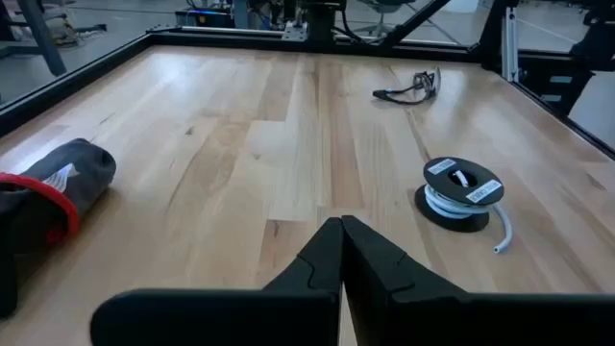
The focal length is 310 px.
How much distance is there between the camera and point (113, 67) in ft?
1.89

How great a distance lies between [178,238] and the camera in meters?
0.26

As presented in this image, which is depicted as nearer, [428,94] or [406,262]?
[406,262]

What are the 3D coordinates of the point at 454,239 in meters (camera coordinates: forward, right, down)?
(0.264, 0.124, 0.055)

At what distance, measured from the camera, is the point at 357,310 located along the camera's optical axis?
8.2 cm

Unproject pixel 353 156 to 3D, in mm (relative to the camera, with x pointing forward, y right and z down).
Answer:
(362, 51, -23)

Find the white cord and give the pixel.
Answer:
[452,203]

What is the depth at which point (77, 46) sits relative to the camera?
105.58 inches

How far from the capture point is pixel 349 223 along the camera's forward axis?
0.320ft

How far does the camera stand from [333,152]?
36.7 centimetres

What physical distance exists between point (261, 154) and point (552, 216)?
30.0 cm

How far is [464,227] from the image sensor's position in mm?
272

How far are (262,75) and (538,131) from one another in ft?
1.46

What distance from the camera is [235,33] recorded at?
0.72 metres

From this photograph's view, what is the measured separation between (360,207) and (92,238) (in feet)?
0.76

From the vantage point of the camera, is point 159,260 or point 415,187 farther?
point 415,187

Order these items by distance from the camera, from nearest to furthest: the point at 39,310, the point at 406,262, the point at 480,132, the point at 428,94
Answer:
the point at 406,262, the point at 39,310, the point at 480,132, the point at 428,94

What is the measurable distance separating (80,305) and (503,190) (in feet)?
1.10
